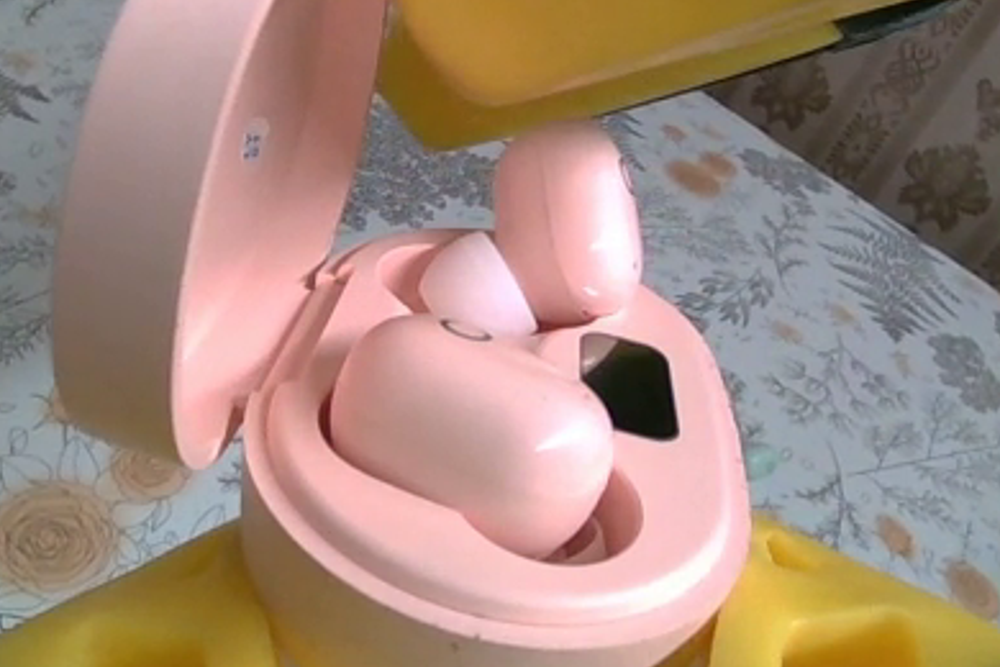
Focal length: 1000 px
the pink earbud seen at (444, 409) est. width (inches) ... 0.5
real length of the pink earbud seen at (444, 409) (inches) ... 0.8
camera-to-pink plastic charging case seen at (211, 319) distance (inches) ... 3.2
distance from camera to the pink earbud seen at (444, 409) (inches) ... 2.7
